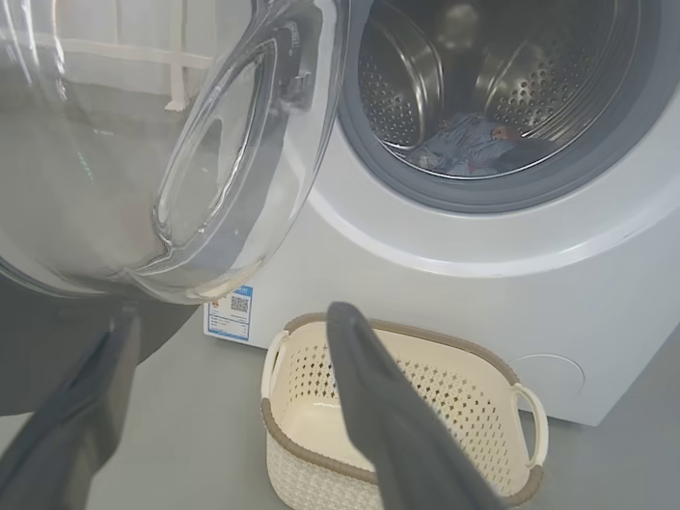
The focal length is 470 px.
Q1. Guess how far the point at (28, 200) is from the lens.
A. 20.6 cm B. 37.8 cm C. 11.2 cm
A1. A.

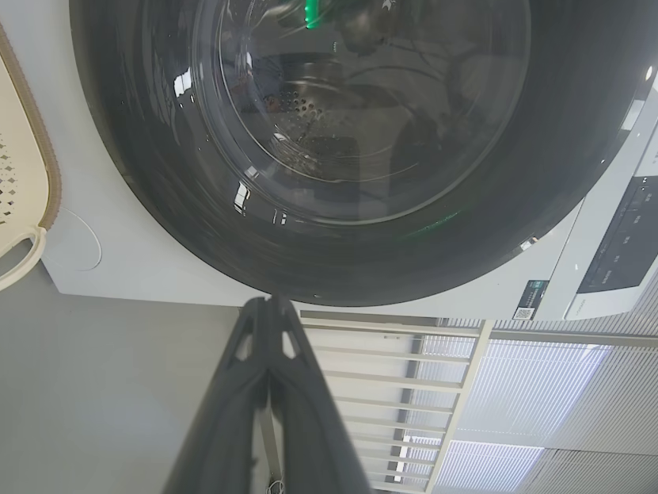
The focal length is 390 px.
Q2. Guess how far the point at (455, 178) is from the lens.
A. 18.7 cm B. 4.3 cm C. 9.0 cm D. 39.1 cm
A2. D.

